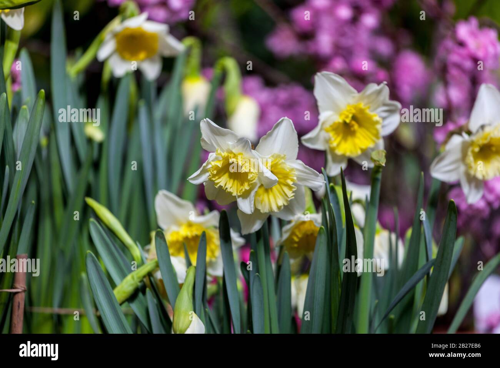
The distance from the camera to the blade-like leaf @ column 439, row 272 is 528 mm.
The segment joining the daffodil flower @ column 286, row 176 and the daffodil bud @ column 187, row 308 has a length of 128 mm.
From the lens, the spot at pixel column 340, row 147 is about 567 mm away.
